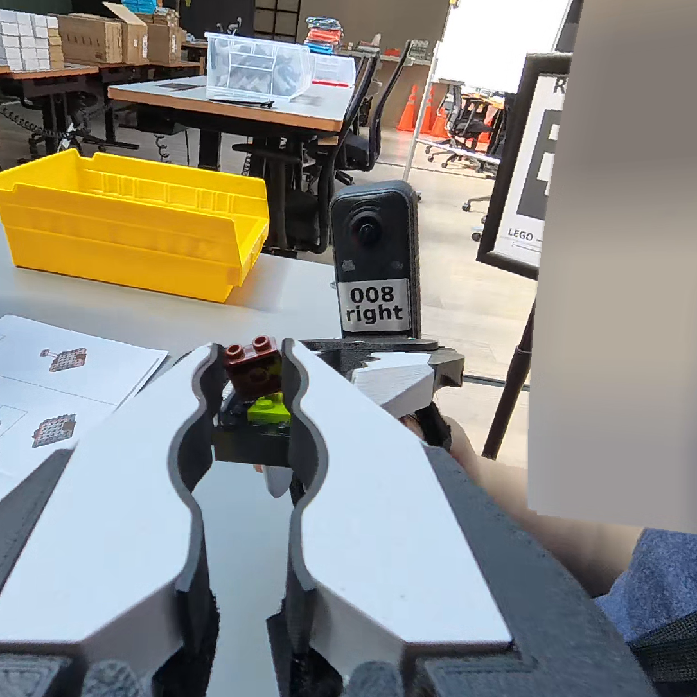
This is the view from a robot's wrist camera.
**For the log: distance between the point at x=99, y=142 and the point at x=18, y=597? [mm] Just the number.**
5509

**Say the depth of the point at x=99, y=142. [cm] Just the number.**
466.6

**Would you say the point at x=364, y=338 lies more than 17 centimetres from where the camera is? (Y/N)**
Y

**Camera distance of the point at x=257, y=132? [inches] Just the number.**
67.6

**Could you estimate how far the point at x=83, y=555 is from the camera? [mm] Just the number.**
67

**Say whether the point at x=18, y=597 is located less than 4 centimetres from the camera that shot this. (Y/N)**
N

